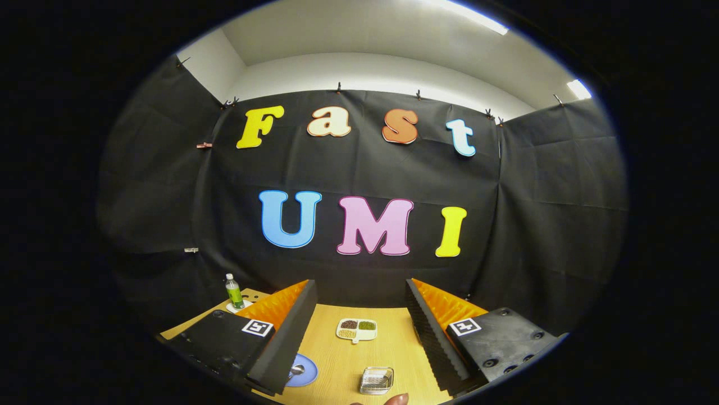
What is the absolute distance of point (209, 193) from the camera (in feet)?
2.656

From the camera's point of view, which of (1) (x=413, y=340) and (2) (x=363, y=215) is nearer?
(1) (x=413, y=340)

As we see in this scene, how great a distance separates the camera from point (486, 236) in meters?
0.851

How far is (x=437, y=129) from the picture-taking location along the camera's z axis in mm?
842

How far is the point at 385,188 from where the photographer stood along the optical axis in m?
0.838

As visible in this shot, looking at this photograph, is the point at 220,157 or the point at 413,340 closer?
the point at 413,340

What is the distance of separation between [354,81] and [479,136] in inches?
34.32

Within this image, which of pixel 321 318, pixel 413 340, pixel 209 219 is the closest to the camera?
pixel 413 340

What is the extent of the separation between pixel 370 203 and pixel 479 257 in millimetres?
708

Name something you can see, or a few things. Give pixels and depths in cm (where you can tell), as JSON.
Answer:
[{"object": "white divided dish", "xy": [357, 329], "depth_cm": 58.5}, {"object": "wooden table", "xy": [387, 351]}, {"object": "wire cutlery holder", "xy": [376, 380]}, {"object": "green bottle", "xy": [233, 292], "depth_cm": 58.2}, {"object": "metal utensil", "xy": [296, 370]}]

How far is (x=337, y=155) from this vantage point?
83.3cm

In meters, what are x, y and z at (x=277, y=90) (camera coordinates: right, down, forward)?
(-0.582, -0.925, 0.891)

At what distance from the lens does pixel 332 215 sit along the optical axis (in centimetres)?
83.8

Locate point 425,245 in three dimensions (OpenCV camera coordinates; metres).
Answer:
(0.301, 0.198, 0.846)

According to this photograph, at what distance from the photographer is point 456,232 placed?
847 mm

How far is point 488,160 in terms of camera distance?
849 mm

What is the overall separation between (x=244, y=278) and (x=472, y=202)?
1.372 metres

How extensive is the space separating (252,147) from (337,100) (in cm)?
55.2
